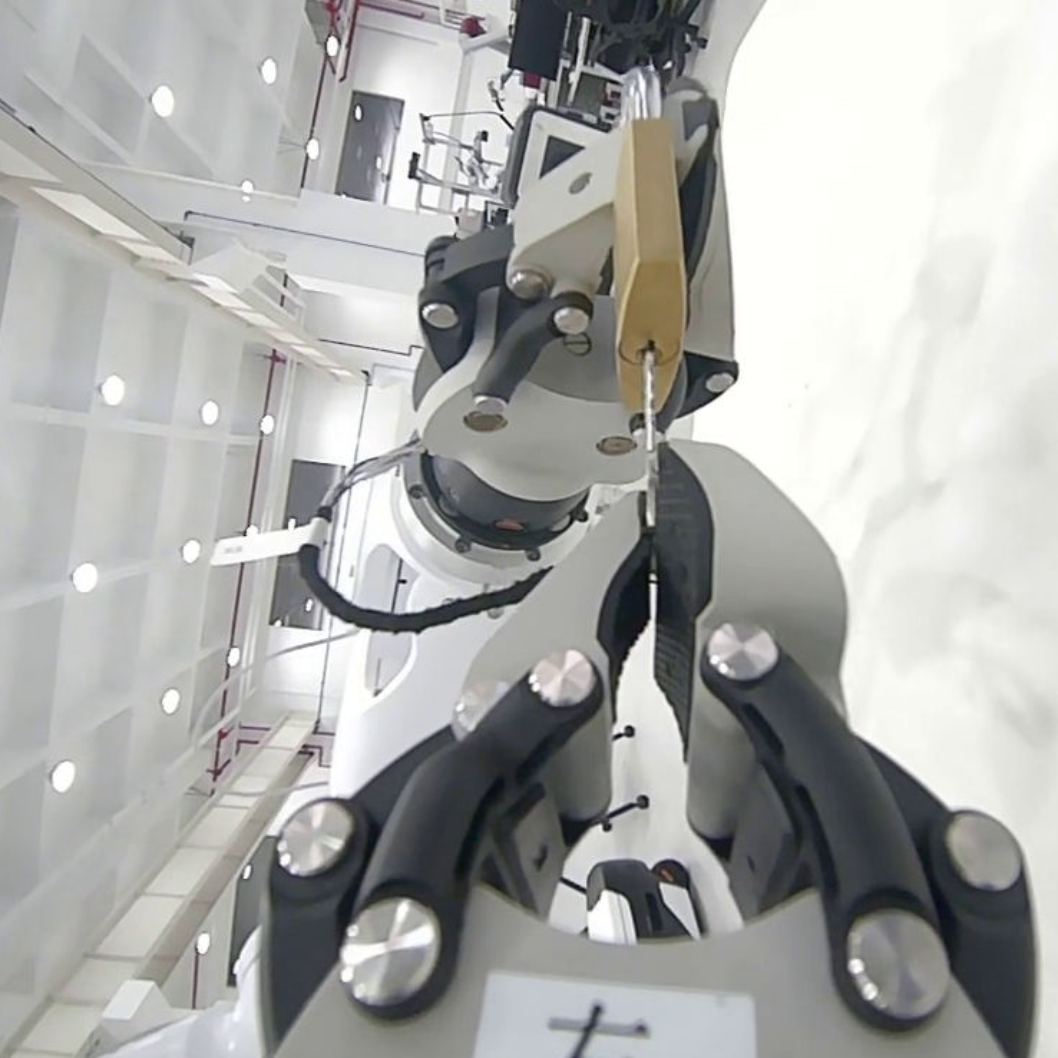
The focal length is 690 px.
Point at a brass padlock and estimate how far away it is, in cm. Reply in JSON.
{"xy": [651, 254], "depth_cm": 11.5}
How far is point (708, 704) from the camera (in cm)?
8.5
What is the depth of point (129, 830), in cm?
484.3
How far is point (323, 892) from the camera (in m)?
0.06
